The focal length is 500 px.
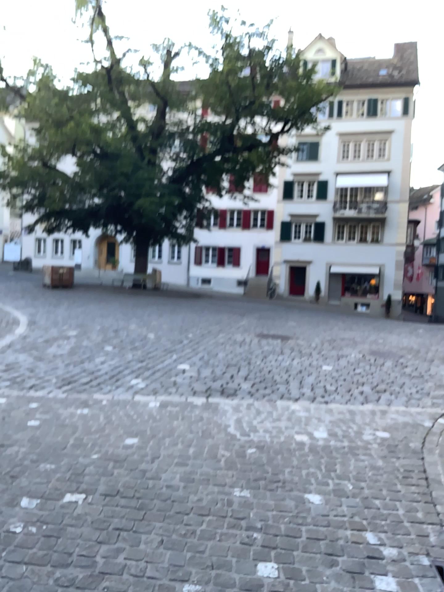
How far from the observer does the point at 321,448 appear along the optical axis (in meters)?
3.77

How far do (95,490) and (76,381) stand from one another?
2167 millimetres

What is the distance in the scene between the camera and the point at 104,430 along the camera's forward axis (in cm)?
382

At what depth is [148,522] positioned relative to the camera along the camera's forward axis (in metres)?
2.54

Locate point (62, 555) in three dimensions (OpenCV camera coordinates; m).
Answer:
(-0.71, 1.18, 2.22)

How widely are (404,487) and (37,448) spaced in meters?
2.43

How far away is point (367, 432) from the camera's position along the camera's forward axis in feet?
13.6

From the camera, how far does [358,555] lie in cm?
241

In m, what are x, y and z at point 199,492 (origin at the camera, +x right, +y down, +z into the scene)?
(-0.13, 1.19, 2.92)

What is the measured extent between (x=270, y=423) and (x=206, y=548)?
2.00 m

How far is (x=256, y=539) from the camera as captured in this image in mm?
2477

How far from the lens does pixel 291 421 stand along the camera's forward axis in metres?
4.38

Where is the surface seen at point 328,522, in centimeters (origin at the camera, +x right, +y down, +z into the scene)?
(58, 126, 269)

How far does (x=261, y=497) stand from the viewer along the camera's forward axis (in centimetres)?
292

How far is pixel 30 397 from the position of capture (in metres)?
4.32
